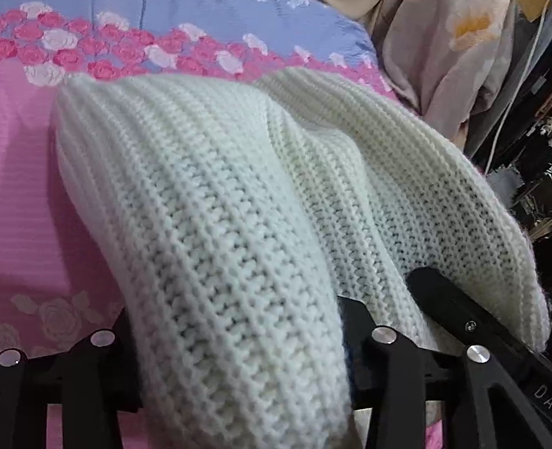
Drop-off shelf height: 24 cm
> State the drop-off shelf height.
The drop-off shelf height is 24 cm.
> Is the cream knitted sweater at (x=243, y=187) or the floral quilt at (x=341, y=36) the nearer one?
the cream knitted sweater
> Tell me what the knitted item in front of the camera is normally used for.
Keeping the body warm
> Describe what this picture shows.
A black gripper is at a pale knitted garment over a pink and blue floral bed covering, with a beige cloth and dark clutter in the background.
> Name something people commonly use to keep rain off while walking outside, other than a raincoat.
People commonly use an umbrella.
